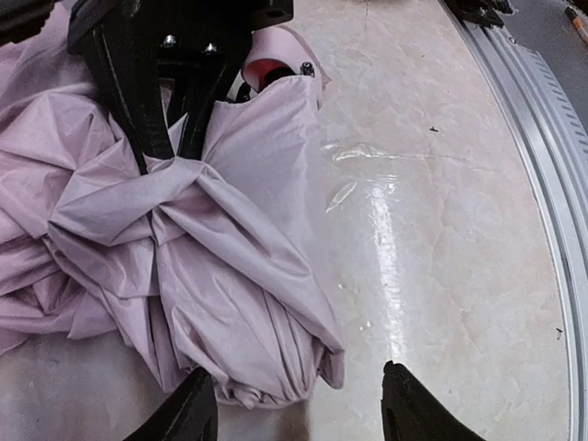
Checking: how far is the umbrella seen at (231, 258) from my camera right now in mm? Just the number. -> 98
Find the depth of the spot at (464, 399). Answer in mm. Just the number. -> 134
camera to the spot at (440, 88) distance pls
Answer in mm. Just the number. -> 217
am i right that the spot at (536, 310) is further from camera than the spot at (252, 237)
Yes or no? -> yes
How far into the scene is the spot at (176, 251), counting from the camera in mm? Just the number. -> 102
Measure the umbrella seen at (231, 258) to the spot at (440, 88), straight line. Answer in mm. Just the number. -> 210
